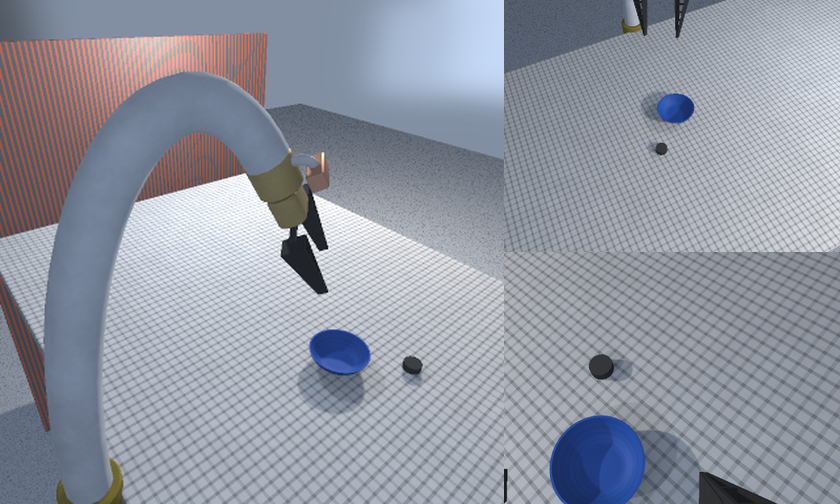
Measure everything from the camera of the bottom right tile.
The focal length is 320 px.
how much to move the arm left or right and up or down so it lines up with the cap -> 2.4 cm to the left, then 6.6 cm up
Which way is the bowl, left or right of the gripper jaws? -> Left
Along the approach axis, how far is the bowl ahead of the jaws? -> About 26.3 cm
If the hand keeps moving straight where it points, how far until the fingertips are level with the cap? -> About 31.8 cm
